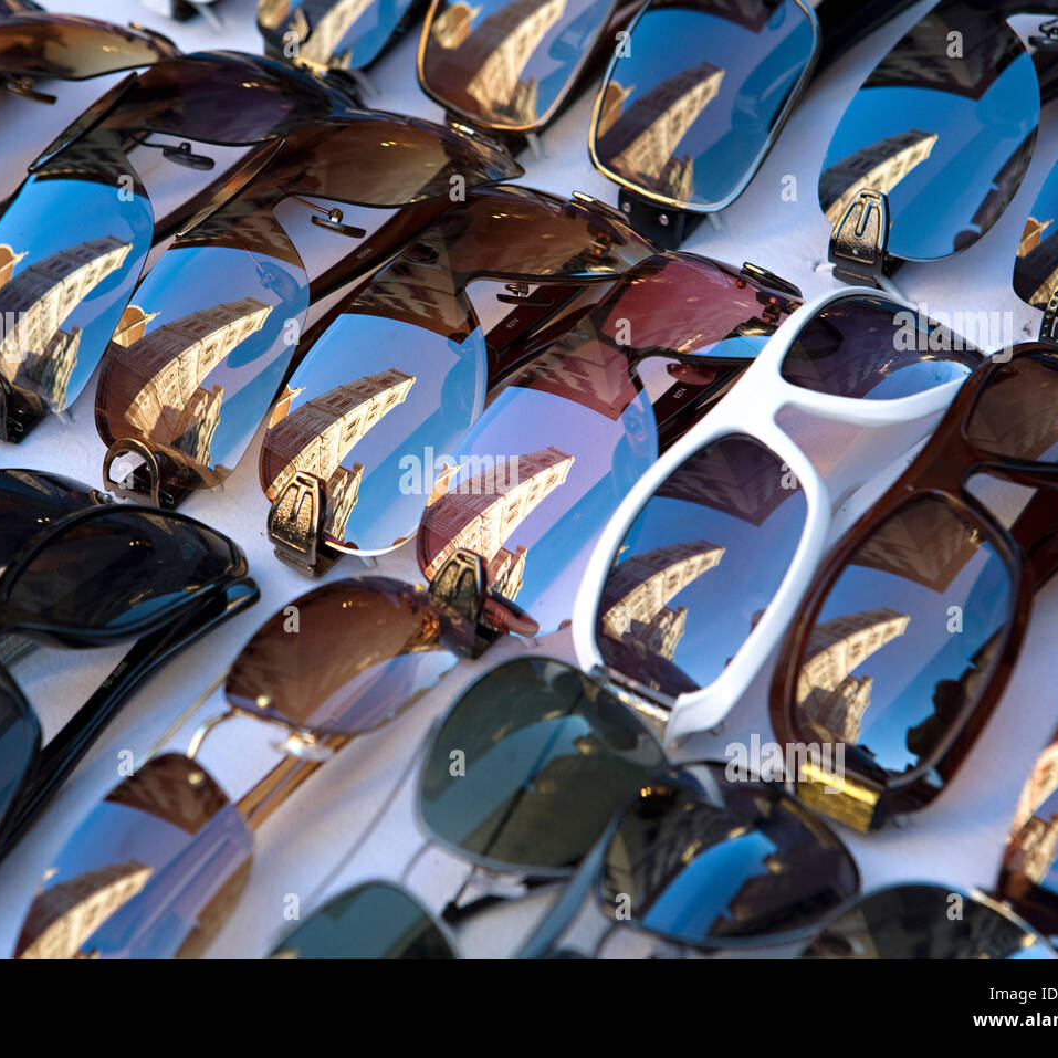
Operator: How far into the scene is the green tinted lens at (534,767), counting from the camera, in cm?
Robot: About 45 centimetres from the camera.
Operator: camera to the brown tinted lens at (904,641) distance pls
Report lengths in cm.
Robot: It's 47 centimetres away.
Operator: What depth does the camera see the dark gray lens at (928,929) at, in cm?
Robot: About 43 centimetres.
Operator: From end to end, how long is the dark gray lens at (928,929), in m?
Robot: around 0.05 metres
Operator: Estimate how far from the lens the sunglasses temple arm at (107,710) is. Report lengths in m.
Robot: Depth: 0.49 metres.
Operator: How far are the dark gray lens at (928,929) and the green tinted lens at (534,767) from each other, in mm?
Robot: Best guess: 88 millimetres.
